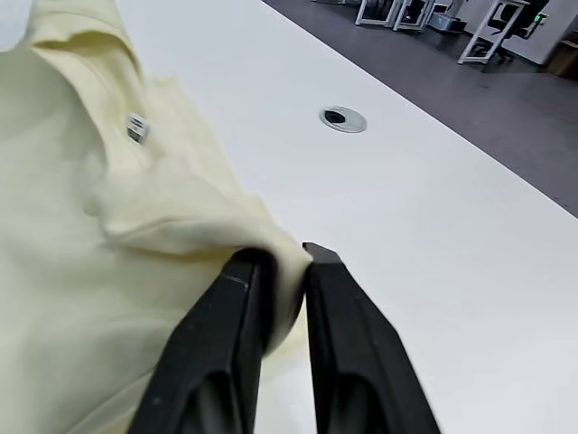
Camera distance of point (106,299) in cm? 12.8 cm
Is point (51,336) set back farther from the camera than point (326,137)? Answer yes or no. no
need distance point (83,272) to point (326,137)
Measure in cm. 26.0 cm
Is point (31,243) farther from the camera than point (58,126), or is it the other way around? point (58,126)
How far does the camera sit from point (83,272) in cm? 13.3 cm
Between point (58,126) and point (31,243), what's the distance in cm? 9.1 cm
What's the distance to point (36,144) from the camera position in cm? 18.2 cm
